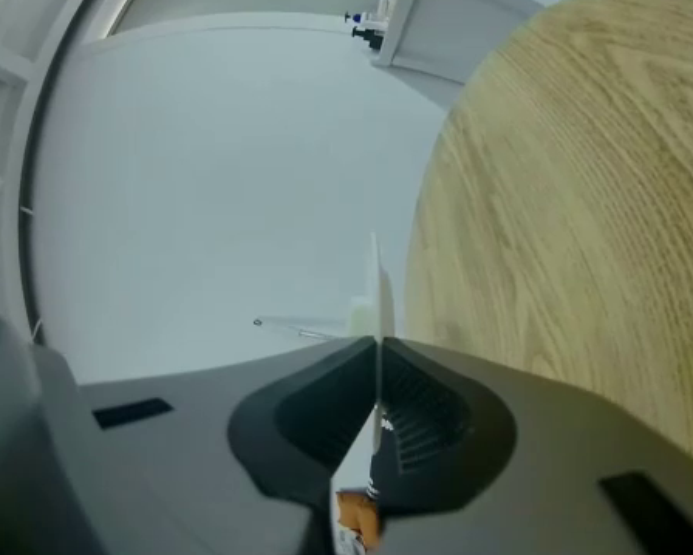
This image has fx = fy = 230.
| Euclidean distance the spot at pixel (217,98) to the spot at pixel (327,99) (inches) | 16.7 |
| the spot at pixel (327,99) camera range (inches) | 26.8 |
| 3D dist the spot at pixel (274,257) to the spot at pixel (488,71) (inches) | 31.0 |
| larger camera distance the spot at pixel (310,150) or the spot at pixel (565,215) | spot at pixel (310,150) |
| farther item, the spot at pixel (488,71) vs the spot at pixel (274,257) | spot at pixel (274,257) |
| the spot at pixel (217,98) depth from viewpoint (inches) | 26.6 |
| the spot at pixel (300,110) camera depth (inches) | 27.2 |
